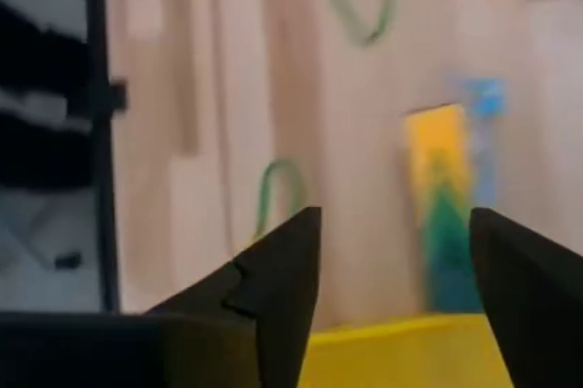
What lateral offset do the fingertips have to make up to be aligned with the yellow tray at (431, 353)?
About 3.7 centimetres right.
Along the line the hand is pointing, how far ahead of the fingertips does the yellow tray at (431, 353) lie?
11.5 centimetres ahead.
